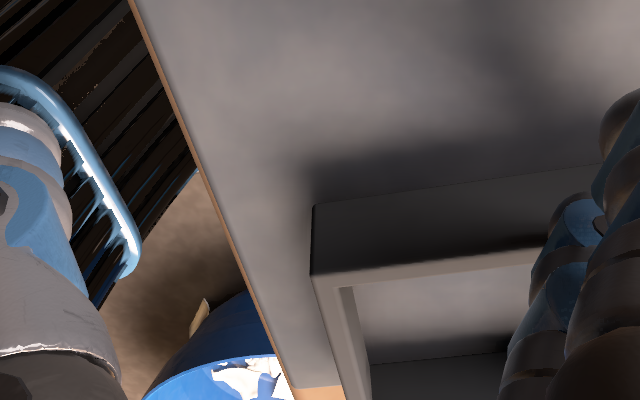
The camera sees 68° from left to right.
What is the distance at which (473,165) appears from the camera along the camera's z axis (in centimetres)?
15.7

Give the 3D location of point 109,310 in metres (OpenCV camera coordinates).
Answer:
(-0.665, 0.349, 1.504)

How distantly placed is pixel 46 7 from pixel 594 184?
69.0 cm

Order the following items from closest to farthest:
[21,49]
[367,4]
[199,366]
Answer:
[367,4]
[21,49]
[199,366]

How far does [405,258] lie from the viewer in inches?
5.42

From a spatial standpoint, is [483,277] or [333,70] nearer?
[333,70]

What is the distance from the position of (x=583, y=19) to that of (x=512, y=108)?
1.15 inches

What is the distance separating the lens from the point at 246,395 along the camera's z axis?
1643 mm

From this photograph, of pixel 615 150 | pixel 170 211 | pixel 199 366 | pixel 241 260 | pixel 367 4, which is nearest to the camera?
pixel 615 150

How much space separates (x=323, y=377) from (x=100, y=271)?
40.6 cm

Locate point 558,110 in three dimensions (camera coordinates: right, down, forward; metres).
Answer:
(0.072, -0.027, 0.144)

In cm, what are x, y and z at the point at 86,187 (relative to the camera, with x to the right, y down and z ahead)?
(-25.9, -1.4, 52.8)

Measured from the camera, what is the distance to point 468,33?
0.130m

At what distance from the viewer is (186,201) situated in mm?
1232

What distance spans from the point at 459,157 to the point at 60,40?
550mm

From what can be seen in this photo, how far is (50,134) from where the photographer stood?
0.107 m

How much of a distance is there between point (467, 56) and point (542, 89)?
0.085 ft

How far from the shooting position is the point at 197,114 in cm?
14.6

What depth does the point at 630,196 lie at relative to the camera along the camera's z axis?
7.6cm

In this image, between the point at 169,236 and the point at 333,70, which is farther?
the point at 169,236

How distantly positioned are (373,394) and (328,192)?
0.343 feet

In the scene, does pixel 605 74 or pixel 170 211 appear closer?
pixel 605 74

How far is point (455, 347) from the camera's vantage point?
0.217 m
